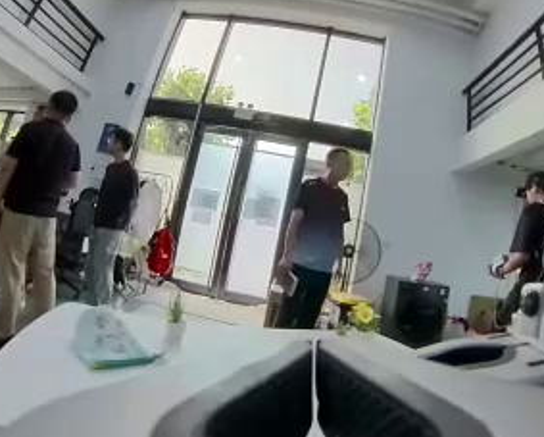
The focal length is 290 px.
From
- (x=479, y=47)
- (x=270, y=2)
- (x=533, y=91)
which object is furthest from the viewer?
(x=270, y=2)

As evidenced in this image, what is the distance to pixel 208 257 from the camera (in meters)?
4.013

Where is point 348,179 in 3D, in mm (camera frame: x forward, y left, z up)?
(3890, -1062, 534)

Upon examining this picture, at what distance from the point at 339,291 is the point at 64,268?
10.291ft

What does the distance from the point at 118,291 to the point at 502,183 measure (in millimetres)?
5308

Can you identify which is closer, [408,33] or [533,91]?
[533,91]

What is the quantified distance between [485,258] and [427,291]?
1365mm

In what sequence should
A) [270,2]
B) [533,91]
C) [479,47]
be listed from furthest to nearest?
[270,2] > [479,47] > [533,91]

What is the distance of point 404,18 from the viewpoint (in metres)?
3.684

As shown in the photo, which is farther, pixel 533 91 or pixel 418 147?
pixel 418 147

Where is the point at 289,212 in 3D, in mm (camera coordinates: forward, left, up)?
(3967, -234, 78)

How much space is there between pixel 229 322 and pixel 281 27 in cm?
441.3

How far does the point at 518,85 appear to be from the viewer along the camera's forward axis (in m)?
2.404

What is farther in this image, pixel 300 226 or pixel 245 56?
pixel 245 56

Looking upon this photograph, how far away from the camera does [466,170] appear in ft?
11.127

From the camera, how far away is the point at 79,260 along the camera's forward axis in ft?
9.141

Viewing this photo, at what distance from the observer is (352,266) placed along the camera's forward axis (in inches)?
138.08

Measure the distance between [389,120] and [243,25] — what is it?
2.870 meters

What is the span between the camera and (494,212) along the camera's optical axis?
3.339 metres

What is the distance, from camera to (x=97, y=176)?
3.908 meters

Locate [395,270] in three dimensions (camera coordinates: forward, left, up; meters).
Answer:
(3.421, -1.536, -0.673)

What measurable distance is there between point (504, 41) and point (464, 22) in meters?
1.003

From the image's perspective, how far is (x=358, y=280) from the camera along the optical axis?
346.9 centimetres
